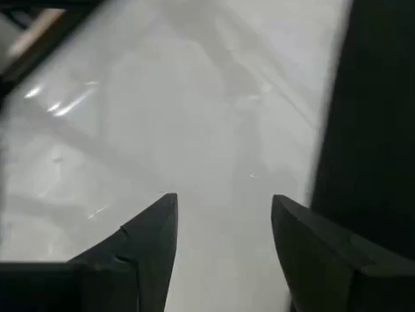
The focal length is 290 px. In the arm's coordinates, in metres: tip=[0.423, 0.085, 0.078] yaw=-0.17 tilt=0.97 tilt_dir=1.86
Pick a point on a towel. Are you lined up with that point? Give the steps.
Towel: pixel (388, 127)
Going straight down, the gripper lands at: (291, 237)
Offset right in the picture ≈ 0.063 m
Offset up in the picture ≈ 0.050 m
Picture right, in the arm's axes = (cos(yaw), sin(yaw)) = (cos(-0.17), sin(-0.17)) = (0.986, -0.169)
Picture up, in the arm's axes = (-sin(yaw), cos(yaw)) = (0.169, 0.986)
Move = offset right · picture right + offset up · picture up = 0.063 · (0.986, -0.169) + 0.050 · (0.169, 0.986) = (0.071, 0.039) m
New position = tip + move = (0.423, 0.085) + (0.071, 0.039) = (0.494, 0.124) m
Distance to move = √(0.071² + 0.039²) = 0.081 m
Lined up (within 0.02 m)? 0.081 ≥ 0.02, so no
